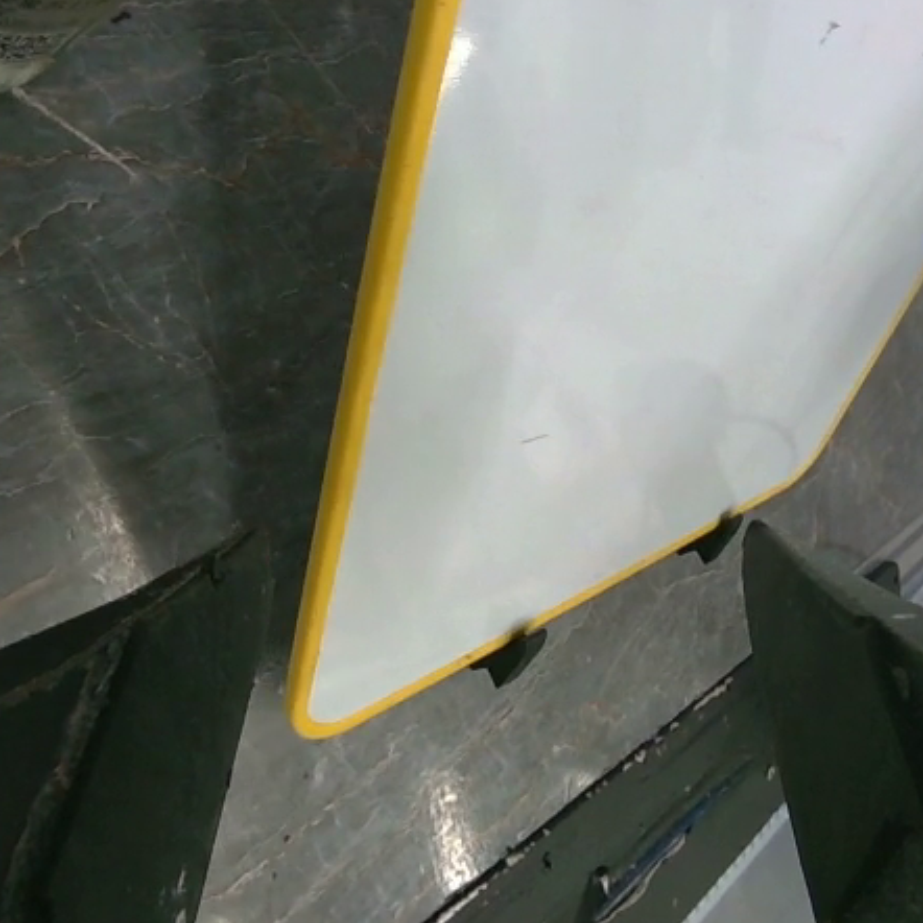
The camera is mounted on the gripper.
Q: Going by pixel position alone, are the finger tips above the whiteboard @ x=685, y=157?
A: no
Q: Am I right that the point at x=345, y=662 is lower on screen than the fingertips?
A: yes
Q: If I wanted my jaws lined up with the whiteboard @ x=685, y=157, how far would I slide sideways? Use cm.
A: right: 4.7 centimeters
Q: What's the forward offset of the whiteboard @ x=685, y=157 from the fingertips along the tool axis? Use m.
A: 0.109 meters
